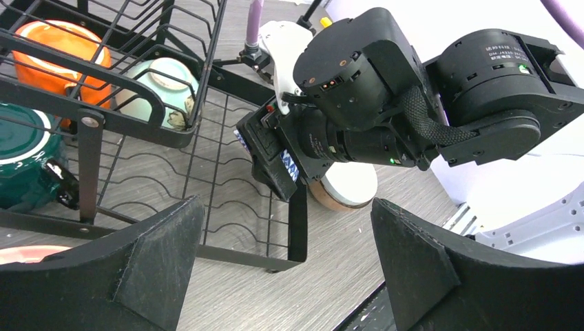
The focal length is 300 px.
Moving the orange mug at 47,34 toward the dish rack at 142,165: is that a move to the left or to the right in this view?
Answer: right
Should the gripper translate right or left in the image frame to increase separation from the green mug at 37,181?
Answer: right
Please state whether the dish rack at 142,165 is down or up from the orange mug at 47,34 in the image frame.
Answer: down
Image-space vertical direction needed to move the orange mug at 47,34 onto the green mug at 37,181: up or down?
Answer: down
